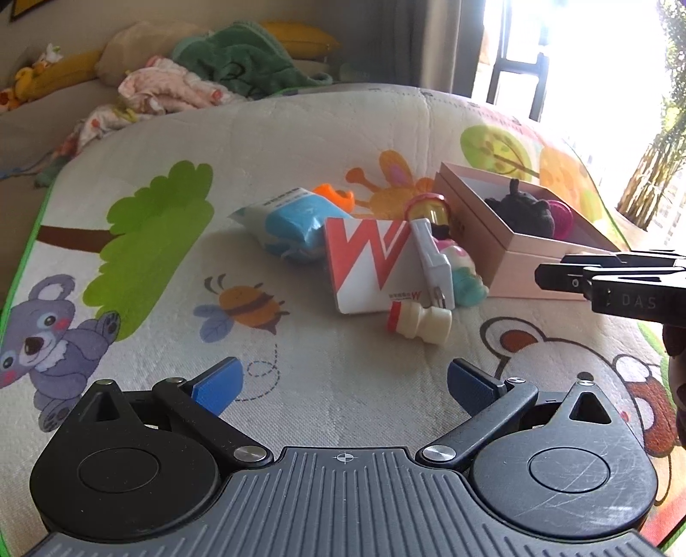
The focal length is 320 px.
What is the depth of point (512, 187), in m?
0.352
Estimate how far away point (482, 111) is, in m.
0.520
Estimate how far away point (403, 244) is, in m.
0.271
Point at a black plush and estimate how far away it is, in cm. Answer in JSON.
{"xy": [525, 213], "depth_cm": 33.4}
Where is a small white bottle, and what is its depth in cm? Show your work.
Location: (429, 324)
Endpoints: (389, 314), (450, 329)
Apparent span = sqrt((450 - 389)^2 + (329 - 314)^2) = 63 px
Real span: about 4.4 cm
Distance = focal length * real span / apparent span = 320 * 4.4 / 63 = 22.3 cm
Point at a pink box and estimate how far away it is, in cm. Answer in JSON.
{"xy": [506, 258], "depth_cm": 25.6}
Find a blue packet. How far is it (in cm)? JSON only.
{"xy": [287, 225], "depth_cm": 26.0}
